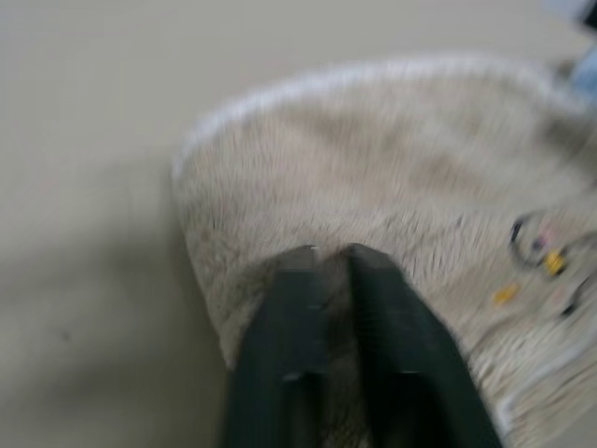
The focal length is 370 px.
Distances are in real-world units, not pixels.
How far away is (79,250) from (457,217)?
128 millimetres

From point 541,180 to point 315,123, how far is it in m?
0.091

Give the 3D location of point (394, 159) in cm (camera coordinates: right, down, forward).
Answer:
(3.5, -2.5, 13.5)

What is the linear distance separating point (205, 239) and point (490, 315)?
0.080m

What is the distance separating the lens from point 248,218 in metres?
0.110

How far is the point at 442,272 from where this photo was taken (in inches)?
3.94

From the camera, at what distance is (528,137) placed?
160 mm

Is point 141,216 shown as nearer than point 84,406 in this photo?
No

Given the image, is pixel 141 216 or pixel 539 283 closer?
pixel 539 283

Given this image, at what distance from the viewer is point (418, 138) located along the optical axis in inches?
5.59

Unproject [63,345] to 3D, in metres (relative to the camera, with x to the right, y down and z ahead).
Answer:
(-0.070, 0.036, 0.108)

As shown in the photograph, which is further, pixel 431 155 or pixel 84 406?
pixel 431 155

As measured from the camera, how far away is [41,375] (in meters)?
0.102

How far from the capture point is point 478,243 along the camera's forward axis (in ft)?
0.351

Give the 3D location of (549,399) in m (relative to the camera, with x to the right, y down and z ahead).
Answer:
(0.060, 0.042, 0.087)

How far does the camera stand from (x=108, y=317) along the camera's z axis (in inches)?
4.54

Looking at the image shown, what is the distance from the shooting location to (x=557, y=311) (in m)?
0.098

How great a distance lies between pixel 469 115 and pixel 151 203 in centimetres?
13.9

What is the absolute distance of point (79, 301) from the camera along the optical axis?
0.117 meters

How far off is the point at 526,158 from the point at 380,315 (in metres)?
0.124

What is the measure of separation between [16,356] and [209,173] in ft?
0.254
